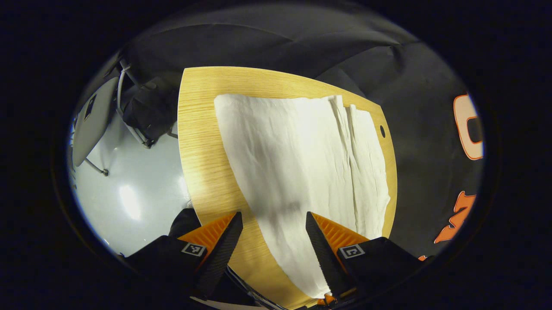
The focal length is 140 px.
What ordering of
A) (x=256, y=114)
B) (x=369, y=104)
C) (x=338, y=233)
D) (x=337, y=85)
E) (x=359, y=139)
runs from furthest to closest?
1. (x=337, y=85)
2. (x=369, y=104)
3. (x=359, y=139)
4. (x=256, y=114)
5. (x=338, y=233)

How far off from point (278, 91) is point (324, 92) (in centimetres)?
11.3

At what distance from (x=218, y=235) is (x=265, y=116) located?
16.2cm

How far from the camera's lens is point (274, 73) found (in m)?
0.194

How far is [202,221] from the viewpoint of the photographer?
0.125 m

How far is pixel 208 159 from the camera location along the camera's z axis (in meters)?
0.137

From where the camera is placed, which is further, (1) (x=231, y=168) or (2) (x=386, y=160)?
(2) (x=386, y=160)

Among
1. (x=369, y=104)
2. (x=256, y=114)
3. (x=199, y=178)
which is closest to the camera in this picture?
(x=199, y=178)

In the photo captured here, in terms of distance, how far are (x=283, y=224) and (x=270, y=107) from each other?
182mm

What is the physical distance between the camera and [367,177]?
0.277m

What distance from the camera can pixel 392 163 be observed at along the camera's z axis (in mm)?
440

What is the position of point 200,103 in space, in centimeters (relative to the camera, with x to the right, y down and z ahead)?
(-9.2, -7.7, 13.7)

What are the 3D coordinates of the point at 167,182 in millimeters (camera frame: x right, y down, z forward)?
(-714, 179, 690)

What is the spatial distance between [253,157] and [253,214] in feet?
0.256

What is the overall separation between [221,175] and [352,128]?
0.266 meters

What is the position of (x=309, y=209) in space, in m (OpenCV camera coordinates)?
(0.049, 0.084, 0.184)

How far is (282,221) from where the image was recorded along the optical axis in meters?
0.163

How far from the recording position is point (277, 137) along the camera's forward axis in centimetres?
17.8

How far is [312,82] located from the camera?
0.233 meters

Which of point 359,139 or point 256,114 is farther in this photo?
point 359,139

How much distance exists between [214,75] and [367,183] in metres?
0.389

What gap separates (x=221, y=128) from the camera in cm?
14.6

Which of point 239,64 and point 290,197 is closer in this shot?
point 290,197
